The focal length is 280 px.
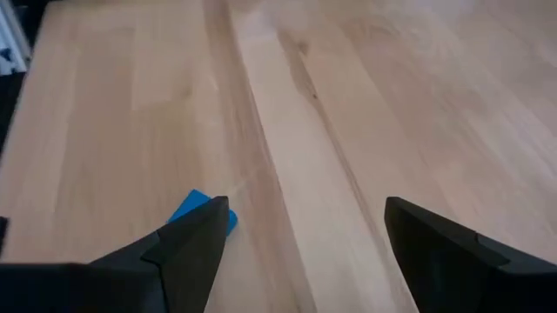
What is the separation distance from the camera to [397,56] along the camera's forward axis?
0.234 metres

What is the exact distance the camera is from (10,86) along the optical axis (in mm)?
232

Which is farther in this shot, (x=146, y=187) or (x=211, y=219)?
(x=146, y=187)

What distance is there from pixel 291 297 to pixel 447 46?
0.234 m

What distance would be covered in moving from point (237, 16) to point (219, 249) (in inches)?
9.57

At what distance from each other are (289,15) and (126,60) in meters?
0.152

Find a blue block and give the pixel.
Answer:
(189, 203)

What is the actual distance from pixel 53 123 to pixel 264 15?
0.653 ft

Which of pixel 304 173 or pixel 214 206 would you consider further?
pixel 304 173

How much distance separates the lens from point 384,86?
21.7cm

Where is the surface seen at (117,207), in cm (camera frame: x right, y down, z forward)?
(-10.1, 3.0, 17.4)

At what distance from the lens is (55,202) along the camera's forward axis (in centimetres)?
17.7

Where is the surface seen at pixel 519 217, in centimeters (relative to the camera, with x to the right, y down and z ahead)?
(13.7, 3.5, 16.2)

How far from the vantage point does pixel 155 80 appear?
0.230 meters

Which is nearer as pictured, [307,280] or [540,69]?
[307,280]

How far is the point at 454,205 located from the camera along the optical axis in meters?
0.167

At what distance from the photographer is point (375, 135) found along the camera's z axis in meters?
0.195

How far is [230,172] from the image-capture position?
7.24 inches
